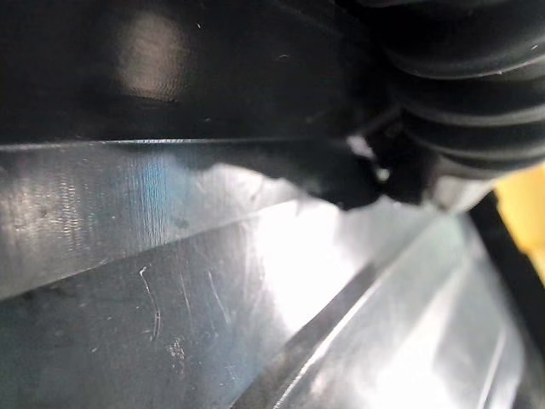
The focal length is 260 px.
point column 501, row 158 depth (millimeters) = 65
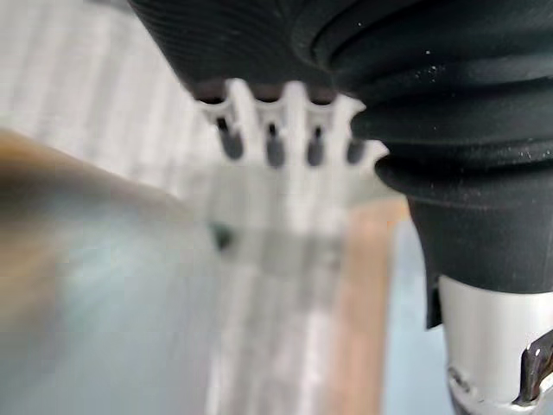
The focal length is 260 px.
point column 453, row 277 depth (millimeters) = 86
